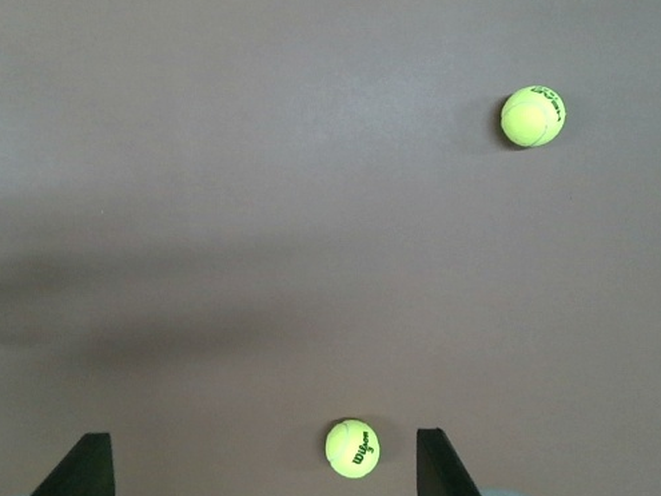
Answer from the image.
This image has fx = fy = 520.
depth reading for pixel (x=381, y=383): 0.68 m
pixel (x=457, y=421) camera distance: 0.69 m
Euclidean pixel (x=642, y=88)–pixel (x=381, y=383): 0.48 m
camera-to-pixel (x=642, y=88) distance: 0.63 m
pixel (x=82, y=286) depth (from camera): 0.64 m
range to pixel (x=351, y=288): 0.66 m
